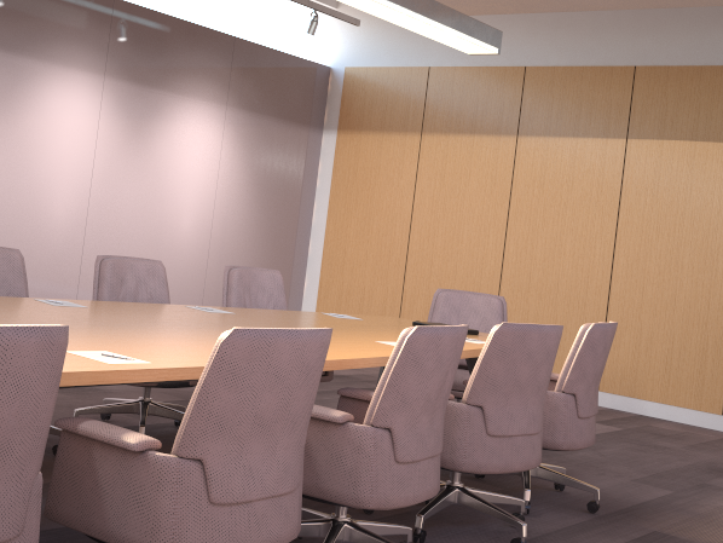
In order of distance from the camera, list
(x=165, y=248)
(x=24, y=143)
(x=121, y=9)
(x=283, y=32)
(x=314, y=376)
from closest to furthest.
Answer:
(x=314, y=376) → (x=24, y=143) → (x=121, y=9) → (x=165, y=248) → (x=283, y=32)

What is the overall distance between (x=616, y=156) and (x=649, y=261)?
0.99 meters

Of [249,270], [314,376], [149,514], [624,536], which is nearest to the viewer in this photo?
[149,514]

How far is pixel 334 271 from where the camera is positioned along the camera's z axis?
1146 centimetres

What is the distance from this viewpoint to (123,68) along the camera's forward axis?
927 centimetres

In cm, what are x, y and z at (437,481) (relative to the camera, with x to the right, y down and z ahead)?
(27, 76, 393)

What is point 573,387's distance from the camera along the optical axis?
5.27 m

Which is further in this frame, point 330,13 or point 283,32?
point 283,32

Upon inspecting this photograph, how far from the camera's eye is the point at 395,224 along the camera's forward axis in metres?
11.0

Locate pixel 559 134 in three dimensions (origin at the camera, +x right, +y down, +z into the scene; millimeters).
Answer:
(1833, -1272, 10004)

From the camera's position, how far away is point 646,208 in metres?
9.50

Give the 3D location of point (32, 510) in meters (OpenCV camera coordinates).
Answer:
(-0.74, 0.54, 2.41)

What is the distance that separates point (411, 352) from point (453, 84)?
7.42 metres

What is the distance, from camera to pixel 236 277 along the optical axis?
6.65 m

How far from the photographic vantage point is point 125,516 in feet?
9.33

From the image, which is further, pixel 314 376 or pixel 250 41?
pixel 250 41

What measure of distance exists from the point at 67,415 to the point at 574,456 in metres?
3.19

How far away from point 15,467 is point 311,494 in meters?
1.54

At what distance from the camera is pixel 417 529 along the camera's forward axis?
14.6 ft

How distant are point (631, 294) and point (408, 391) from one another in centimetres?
629

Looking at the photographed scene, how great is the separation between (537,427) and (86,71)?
227 inches

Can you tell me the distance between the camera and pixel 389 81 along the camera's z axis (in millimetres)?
11141
